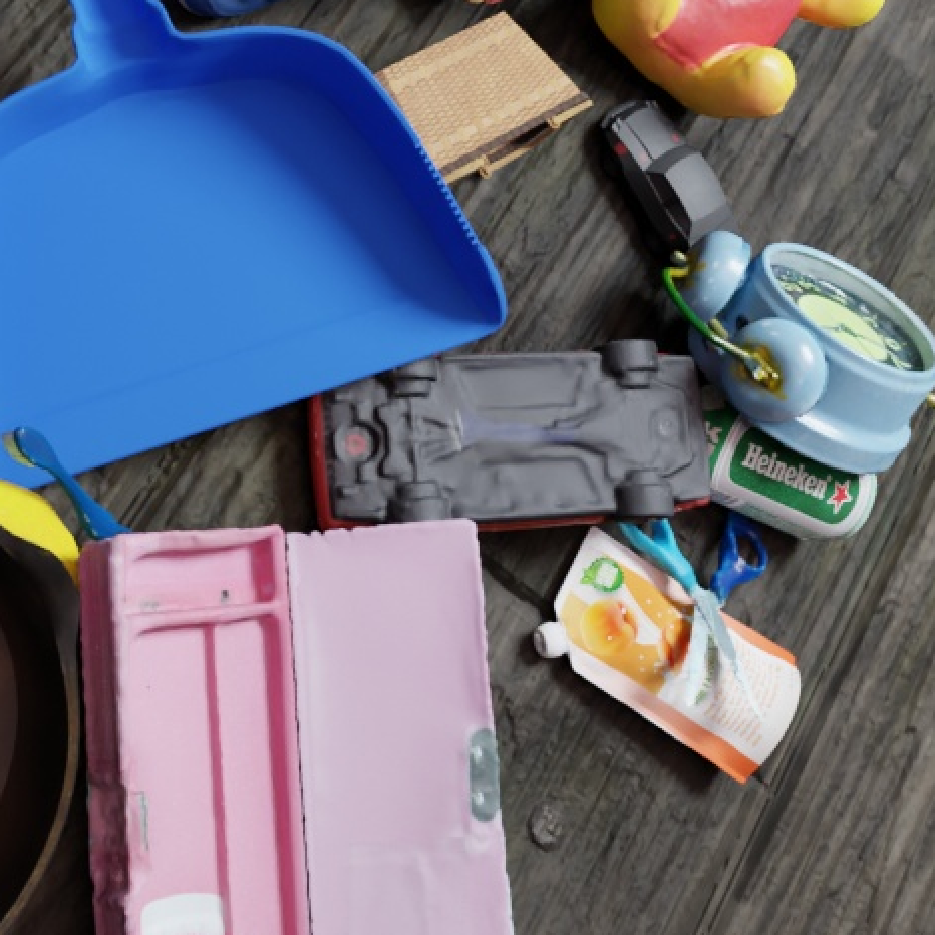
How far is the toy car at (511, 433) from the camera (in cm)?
83.4
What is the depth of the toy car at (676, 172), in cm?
92.4
